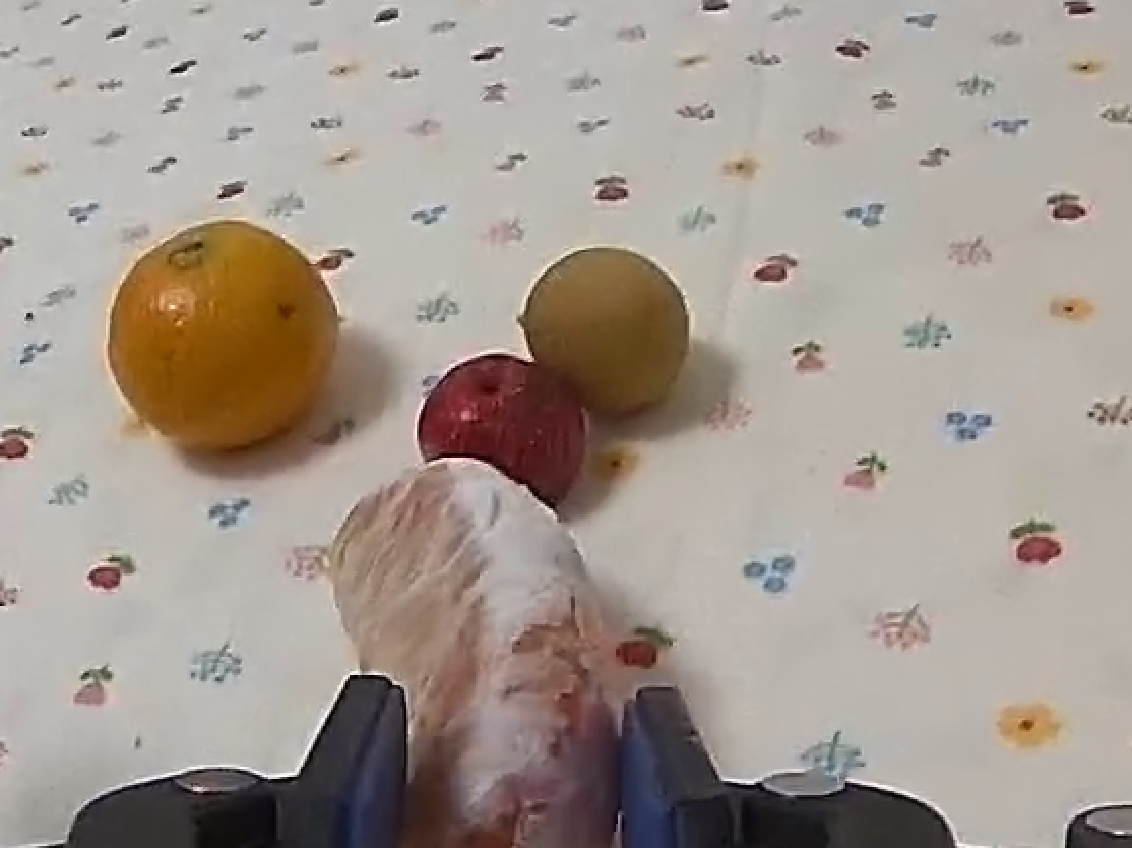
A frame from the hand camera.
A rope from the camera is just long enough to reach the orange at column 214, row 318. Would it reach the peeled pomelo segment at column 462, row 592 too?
Yes
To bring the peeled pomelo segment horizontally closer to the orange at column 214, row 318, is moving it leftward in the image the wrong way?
No
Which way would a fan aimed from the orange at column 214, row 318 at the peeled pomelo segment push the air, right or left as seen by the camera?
Right
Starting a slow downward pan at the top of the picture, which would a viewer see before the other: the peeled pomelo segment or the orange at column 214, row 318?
The orange
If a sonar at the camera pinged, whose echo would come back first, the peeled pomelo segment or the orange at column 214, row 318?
The peeled pomelo segment
